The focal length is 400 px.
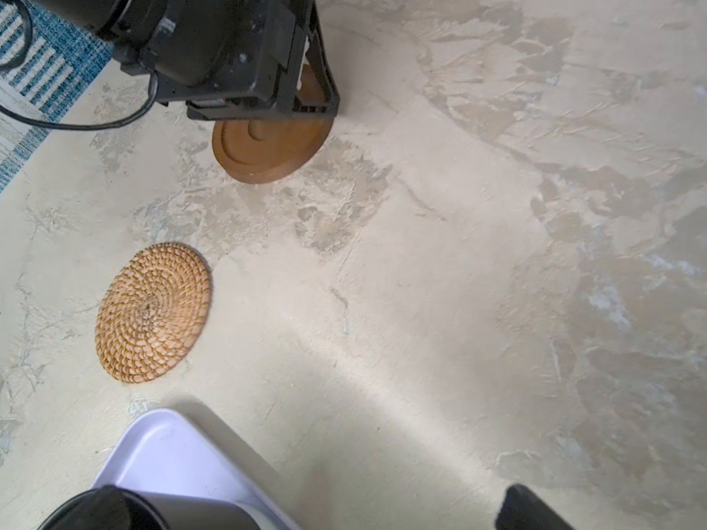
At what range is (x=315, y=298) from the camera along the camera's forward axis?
0.873 feet

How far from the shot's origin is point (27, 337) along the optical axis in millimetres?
330

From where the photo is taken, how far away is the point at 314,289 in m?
0.269

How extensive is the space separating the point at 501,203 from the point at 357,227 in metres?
0.090

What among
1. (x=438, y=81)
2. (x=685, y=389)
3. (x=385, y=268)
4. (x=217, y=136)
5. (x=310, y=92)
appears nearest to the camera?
(x=685, y=389)

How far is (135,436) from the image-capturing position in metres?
0.252

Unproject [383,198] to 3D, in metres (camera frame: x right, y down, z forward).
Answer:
(0.019, -0.042, 0.282)

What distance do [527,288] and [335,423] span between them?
5.05 inches

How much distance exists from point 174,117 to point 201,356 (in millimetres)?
243

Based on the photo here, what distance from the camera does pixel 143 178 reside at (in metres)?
0.369

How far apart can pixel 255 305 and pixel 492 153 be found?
0.602 ft

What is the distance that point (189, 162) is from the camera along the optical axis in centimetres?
35.9

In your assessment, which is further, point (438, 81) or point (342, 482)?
point (438, 81)

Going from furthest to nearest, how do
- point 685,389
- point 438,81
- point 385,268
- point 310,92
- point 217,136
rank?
point 217,136 → point 438,81 → point 310,92 → point 385,268 → point 685,389

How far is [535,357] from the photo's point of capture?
216 millimetres

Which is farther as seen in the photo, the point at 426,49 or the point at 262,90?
the point at 426,49

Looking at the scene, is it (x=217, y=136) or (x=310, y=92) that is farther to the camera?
(x=217, y=136)

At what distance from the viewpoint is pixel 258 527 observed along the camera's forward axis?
18.6 centimetres

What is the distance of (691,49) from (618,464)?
230 millimetres

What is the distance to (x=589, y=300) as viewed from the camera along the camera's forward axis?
0.221 m

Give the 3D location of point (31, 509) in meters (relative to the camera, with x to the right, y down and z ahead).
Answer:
(-0.233, 0.165, 0.261)

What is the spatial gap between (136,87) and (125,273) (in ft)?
0.748

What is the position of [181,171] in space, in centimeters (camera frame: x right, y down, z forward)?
(-15.8, -8.0, 35.7)
